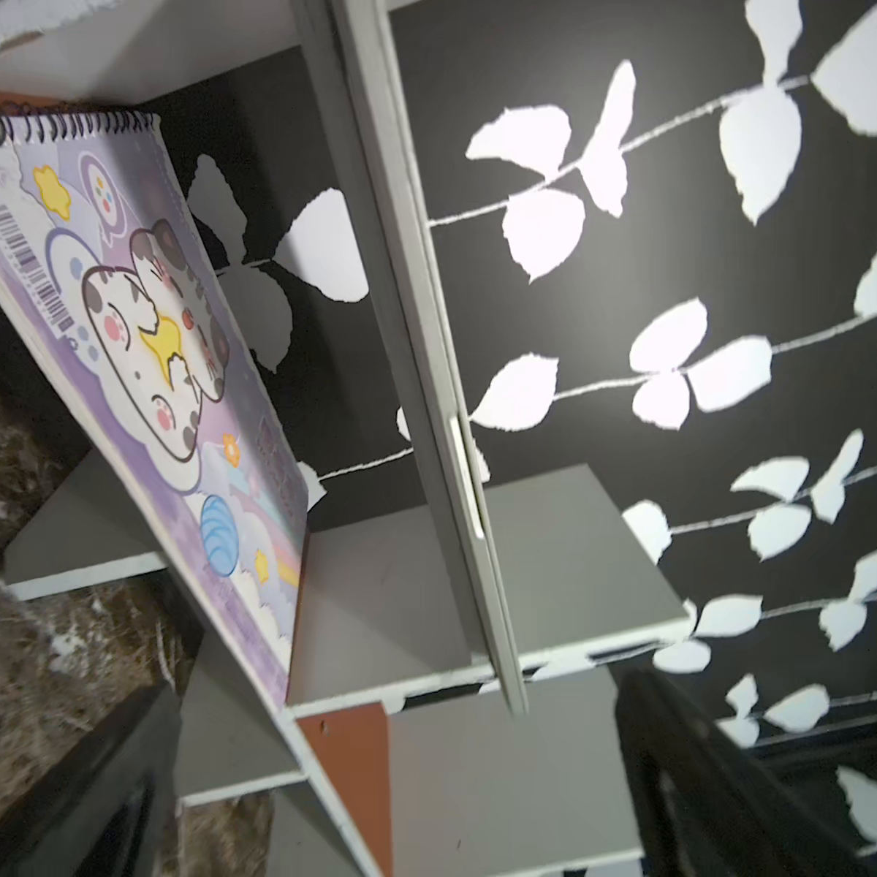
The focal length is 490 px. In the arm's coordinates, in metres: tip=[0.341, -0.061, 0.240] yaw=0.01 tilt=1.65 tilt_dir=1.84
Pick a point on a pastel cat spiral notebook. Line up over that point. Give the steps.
Pastel cat spiral notebook: pixel (152, 341)
Where the gripper would land: left of the picture
Offset right in the picture ~ -0.087 m (measured parallel to the ground, though from here the point appears right of the landing spot)
Offset up in the picture ~ 0.156 m
Picture right, in the arm's axes = (cos(yaw), sin(yaw)) = (cos(0.01), sin(0.01)) = (1.000, 0.010)
Picture up, in the arm's axes = (-sin(yaw), cos(yaw)) = (-0.010, 1.000)
Move = offset right * picture right + offset up * picture up = -0.087 * (1.000, 0.010) + 0.156 * (-0.010, 1.000) = (-0.089, 0.155) m
New position = tip + move = (0.341, -0.061) + (-0.089, 0.155) = (0.252, 0.094) m
Length of the move = sqrt((-0.089)**2 + 0.155**2) = 0.179 m
Lined up already (within 0.02 m)? 0.179 >= 0.02, so no
